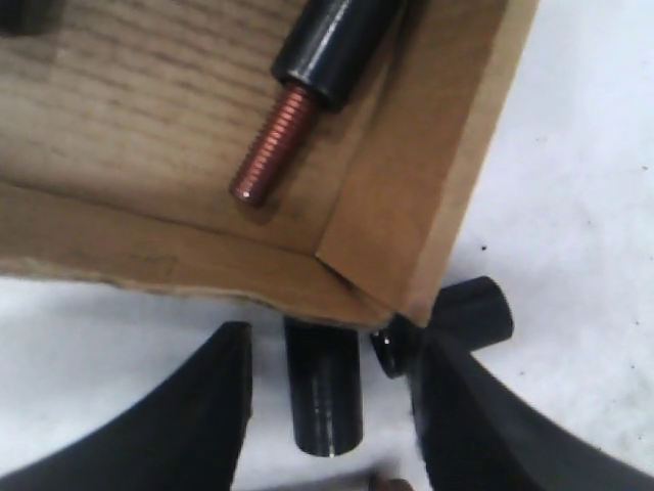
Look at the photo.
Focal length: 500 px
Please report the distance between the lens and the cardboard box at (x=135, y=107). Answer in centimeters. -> 10.9 cm
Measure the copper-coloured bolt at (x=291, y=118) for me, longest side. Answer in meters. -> 0.027 m
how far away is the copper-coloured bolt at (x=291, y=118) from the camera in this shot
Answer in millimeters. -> 107 mm
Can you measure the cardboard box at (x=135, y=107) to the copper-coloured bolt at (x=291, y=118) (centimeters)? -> 3.4 cm
